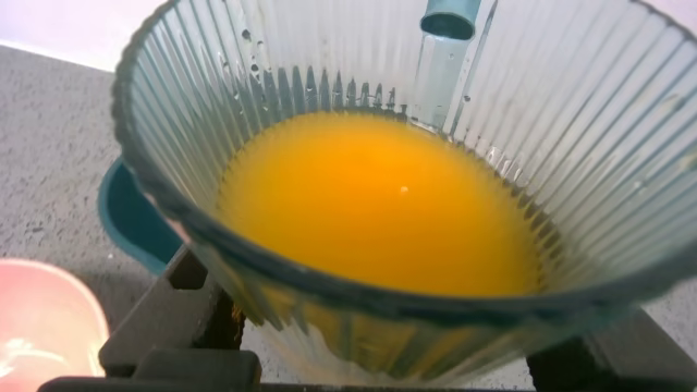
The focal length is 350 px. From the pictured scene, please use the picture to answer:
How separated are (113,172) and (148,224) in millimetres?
41

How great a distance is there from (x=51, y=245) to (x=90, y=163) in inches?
3.63

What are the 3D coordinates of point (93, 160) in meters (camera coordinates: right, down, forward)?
(-0.246, -0.038, 0.341)

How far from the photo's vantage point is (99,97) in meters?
0.400

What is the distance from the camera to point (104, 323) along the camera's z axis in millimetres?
178

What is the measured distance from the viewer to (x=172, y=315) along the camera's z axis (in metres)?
0.072

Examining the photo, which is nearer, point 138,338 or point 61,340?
point 138,338

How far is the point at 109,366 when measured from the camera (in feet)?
0.203

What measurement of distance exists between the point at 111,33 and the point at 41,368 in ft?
1.149

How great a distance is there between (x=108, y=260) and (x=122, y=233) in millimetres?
97

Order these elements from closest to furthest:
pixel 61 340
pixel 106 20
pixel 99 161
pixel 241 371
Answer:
pixel 241 371, pixel 61 340, pixel 99 161, pixel 106 20

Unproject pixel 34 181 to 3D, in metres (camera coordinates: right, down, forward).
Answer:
(-0.281, -0.017, 0.315)

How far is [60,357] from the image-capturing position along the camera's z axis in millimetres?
209

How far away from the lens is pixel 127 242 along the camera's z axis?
0.663ft

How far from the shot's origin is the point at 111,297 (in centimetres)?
26.0

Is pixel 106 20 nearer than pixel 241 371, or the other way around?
pixel 241 371

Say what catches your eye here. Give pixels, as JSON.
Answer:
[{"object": "orange liquid", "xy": [381, 201]}]

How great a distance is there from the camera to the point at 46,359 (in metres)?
0.210
